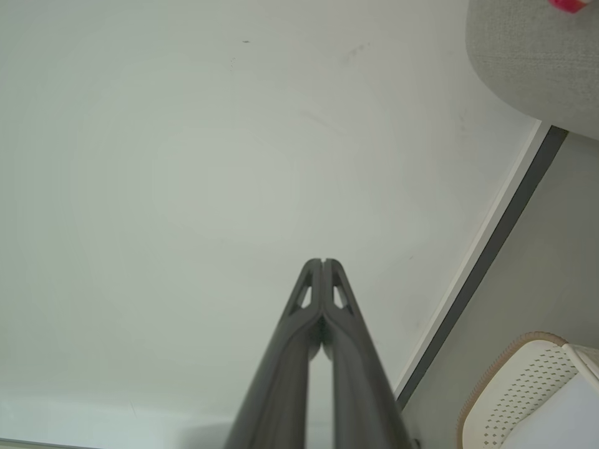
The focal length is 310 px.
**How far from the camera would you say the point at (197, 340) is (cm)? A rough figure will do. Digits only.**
79

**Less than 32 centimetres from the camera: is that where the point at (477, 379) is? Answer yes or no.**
No.

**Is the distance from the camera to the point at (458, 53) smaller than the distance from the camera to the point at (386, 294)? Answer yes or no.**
Yes.

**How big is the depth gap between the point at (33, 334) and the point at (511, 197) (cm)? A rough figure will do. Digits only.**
19

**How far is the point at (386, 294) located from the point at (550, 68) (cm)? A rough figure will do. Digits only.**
57

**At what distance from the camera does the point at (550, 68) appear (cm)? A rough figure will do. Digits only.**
23

